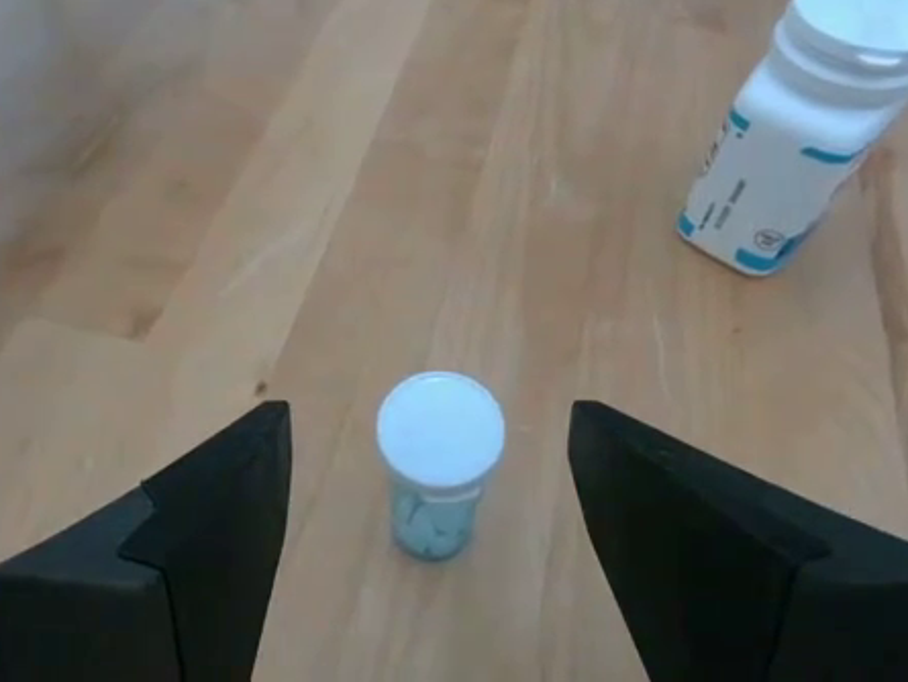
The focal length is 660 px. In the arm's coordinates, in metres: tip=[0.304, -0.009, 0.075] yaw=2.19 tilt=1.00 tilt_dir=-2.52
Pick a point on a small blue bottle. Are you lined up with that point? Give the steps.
Small blue bottle: at (441, 464)
Going straight down, the gripper lands at: (419, 501)
Offset right in the picture ≈ 0.005 m
Offset up in the picture ≈ 0.007 m
Picture right, in the arm's axes = (cos(yaw), sin(yaw)) = (cos(2.19), sin(2.19)) = (-0.580, 0.814)
Picture up, in the arm's axes = (-sin(yaw), cos(yaw)) = (-0.814, -0.580)
Move = offset right × picture right + offset up × picture up = 0.005 × (-0.580, 0.814) + 0.007 × (-0.814, -0.580) = (-0.009, 0.000) m
Target = tip + move = (0.304, -0.009) + (-0.009, 0.000) = (0.295, -0.009) m
Distance to move = √((-0.009)² + 0.000²) = 0.009 m
Lined up (within 0.02 m)? 0.009 < 0.02, so yes
